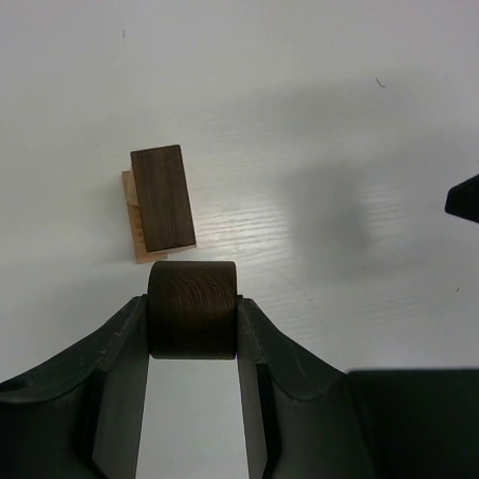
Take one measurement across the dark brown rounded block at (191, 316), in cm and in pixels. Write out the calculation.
Physical size ≈ 3.4 cm
Opposite edges: (191, 261), (191, 357)
Size in pixels = 357 − 261 = 96 px
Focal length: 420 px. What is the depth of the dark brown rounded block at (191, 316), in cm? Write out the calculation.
Depth = focal length × physical size / size in pixels = 420 × 3.4 / 96 = 14.9 cm
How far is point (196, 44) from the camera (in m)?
0.346
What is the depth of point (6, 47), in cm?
33.6
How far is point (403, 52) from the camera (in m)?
0.357
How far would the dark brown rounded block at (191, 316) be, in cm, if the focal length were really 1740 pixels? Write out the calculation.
Depth = focal length × physical size / size in pixels = 1740 × 3.4 / 96 = 61.6 cm
